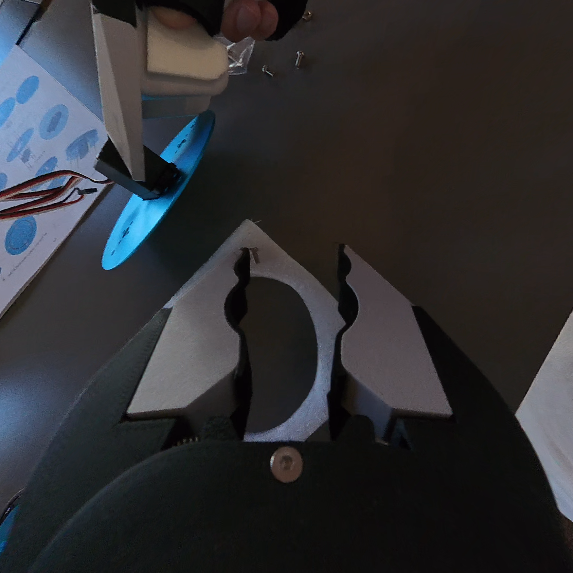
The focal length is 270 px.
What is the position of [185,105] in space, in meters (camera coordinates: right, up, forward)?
(-0.067, 0.121, 0.179)

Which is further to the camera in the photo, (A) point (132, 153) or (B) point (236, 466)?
(A) point (132, 153)

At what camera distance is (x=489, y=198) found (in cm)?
14.1

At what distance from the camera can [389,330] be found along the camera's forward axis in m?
0.08

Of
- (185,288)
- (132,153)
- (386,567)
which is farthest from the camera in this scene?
(185,288)

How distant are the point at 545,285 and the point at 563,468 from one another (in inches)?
6.52

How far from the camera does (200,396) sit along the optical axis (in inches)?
2.66

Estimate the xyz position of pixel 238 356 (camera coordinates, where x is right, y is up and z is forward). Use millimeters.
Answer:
(-13, -19, 77)

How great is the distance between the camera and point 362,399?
0.07m

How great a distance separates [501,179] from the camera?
0.14m

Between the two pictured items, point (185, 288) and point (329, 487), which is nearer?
point (329, 487)

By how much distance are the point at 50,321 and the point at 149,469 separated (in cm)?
24.4

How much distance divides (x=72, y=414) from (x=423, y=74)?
0.763 ft

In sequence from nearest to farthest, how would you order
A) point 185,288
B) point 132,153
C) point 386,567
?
point 386,567, point 132,153, point 185,288

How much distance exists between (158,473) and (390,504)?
0.04m

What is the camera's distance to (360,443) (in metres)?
0.05

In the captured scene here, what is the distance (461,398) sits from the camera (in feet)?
0.21

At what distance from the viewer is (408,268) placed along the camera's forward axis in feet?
0.49

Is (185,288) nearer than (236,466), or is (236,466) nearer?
(236,466)

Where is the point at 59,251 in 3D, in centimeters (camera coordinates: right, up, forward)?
(-19.5, 3.1, 24.2)

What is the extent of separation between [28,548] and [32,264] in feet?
0.91

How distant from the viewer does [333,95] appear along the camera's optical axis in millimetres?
181

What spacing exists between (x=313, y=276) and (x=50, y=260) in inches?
9.26
